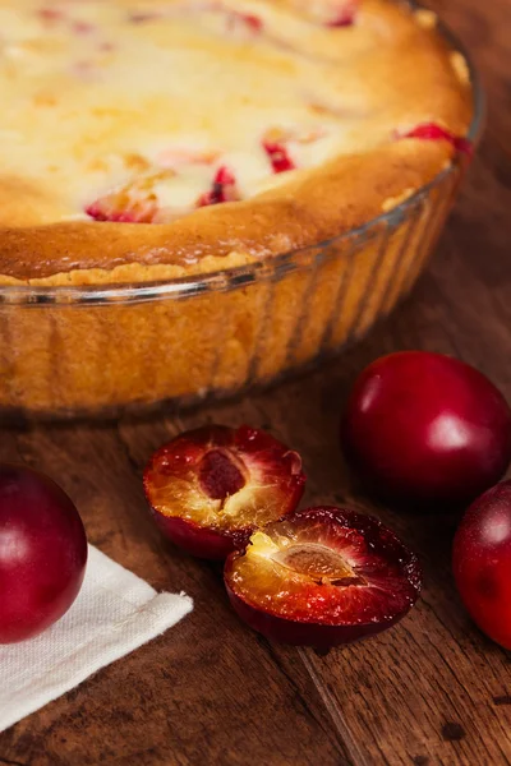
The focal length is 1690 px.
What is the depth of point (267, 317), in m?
0.498
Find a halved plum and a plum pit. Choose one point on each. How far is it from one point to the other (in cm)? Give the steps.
Halved plum: at (323, 578), depth ≈ 42.4 cm
Plum pit: at (317, 563), depth ≈ 42.9 cm
Gap across the image ≈ 0.4 cm
Depth gap = 42.9 - 42.4 = 0.5 cm
Distance = √(gap across the image² + depth gap²) = √(0.4² + 0.5²) = 0.6 cm
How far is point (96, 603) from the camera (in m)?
0.443
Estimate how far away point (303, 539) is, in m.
0.437
